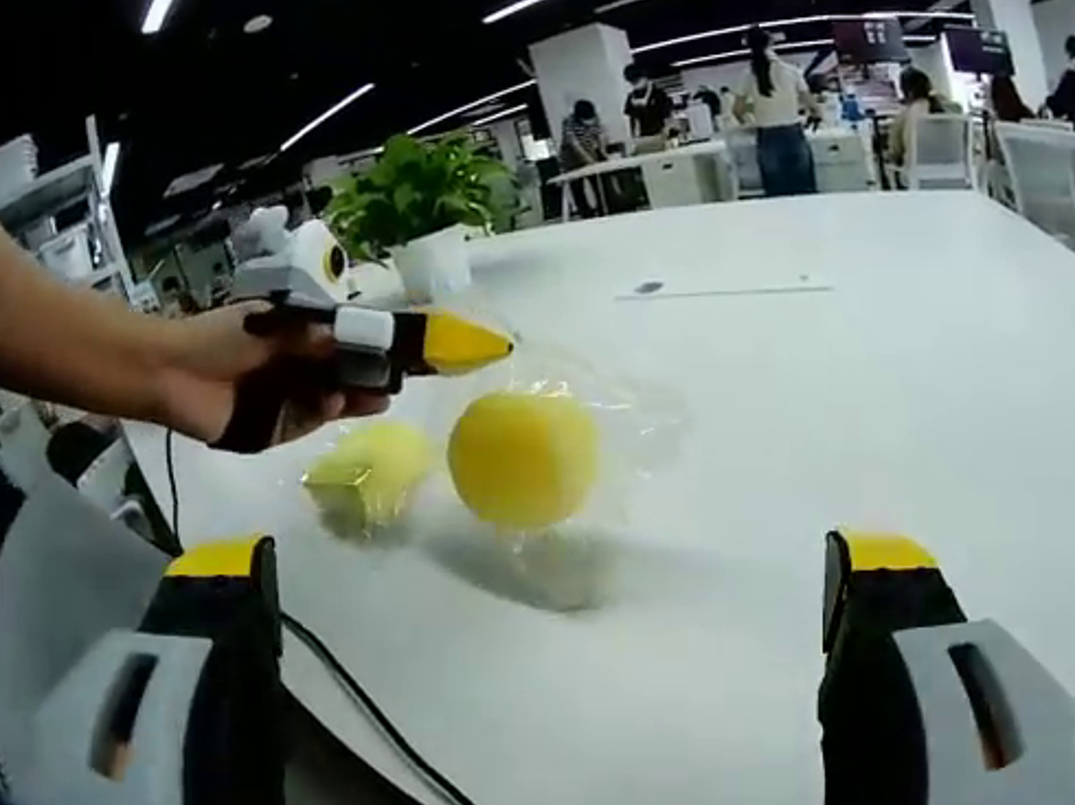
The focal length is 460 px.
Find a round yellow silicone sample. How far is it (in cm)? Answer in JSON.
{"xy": [523, 457], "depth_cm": 24.1}
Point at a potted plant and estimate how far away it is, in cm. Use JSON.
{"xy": [422, 191], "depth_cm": 78.0}
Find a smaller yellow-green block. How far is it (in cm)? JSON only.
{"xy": [369, 470], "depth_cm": 32.0}
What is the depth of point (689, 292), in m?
0.58
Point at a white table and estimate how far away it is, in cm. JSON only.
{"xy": [900, 391], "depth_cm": 28.5}
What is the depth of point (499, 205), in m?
0.89
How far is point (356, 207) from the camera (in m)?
0.79
